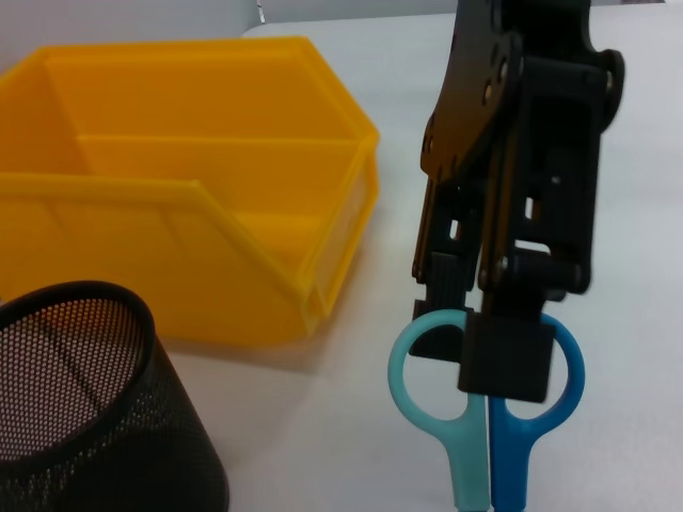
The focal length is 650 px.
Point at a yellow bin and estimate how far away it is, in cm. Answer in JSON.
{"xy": [207, 139], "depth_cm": 41.1}
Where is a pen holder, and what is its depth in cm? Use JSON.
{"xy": [102, 434], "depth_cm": 20.4}
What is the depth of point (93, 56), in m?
0.399
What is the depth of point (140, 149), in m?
0.432
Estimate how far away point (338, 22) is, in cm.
68.9
